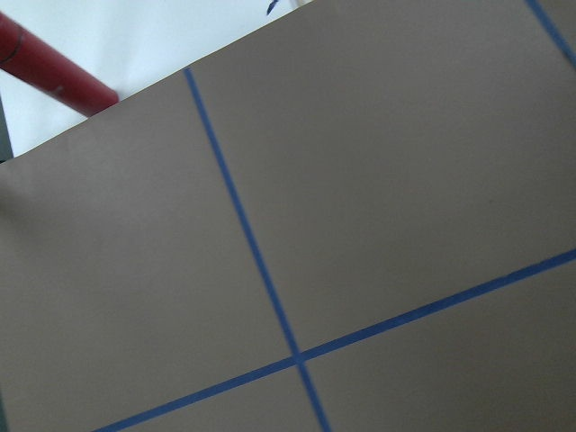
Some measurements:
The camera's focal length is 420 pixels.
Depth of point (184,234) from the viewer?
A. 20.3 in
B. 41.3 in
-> A
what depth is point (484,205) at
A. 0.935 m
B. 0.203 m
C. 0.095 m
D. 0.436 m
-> D
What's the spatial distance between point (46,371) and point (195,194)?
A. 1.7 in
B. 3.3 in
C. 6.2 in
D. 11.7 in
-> D
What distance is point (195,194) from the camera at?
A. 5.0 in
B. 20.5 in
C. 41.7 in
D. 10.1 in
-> B
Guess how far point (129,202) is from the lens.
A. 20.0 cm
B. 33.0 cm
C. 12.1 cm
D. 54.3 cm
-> D
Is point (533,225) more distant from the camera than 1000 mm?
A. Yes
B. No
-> B
